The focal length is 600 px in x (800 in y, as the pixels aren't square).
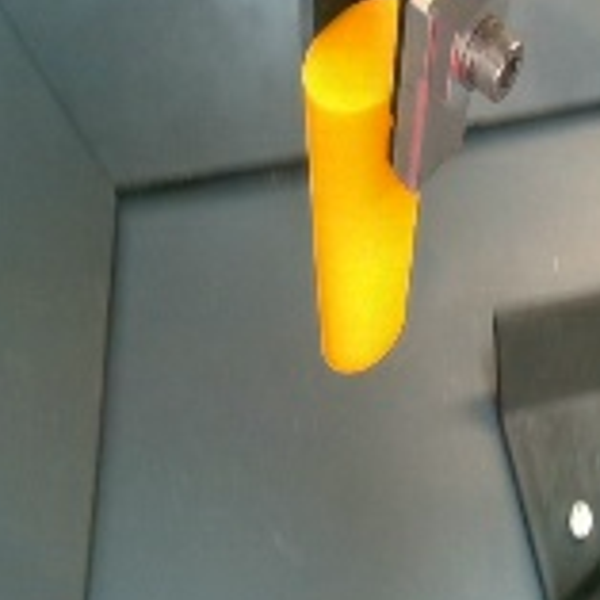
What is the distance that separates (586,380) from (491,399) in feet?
0.159

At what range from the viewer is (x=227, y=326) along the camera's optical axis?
345 mm

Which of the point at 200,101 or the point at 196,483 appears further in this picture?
the point at 200,101

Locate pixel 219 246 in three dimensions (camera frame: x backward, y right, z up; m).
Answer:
(-0.369, -0.048, 0.025)

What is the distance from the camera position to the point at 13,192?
327 millimetres

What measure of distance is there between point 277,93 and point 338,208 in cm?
23.5

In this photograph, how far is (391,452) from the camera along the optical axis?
1.006 ft

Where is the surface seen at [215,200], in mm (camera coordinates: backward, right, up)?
(-383, -53, 48)

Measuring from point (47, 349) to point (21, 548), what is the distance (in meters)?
0.074

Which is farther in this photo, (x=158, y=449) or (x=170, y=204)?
(x=170, y=204)

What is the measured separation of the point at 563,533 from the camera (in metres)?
0.276

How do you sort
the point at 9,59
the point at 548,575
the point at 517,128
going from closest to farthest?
the point at 548,575, the point at 9,59, the point at 517,128

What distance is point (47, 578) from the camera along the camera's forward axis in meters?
0.278

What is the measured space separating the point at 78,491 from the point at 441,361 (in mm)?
190

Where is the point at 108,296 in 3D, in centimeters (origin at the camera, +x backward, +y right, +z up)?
(-36.0, -11.2, 0.2)

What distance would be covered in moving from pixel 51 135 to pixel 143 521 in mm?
178

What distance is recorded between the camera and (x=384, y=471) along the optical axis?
0.995 feet

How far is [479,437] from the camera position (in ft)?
1.003

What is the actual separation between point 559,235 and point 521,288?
39 millimetres

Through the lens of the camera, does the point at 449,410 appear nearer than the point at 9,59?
Yes

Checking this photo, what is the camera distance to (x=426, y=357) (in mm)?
326

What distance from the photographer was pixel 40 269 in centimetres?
32.5

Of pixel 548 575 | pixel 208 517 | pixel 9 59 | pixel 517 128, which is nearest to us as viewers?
pixel 548 575
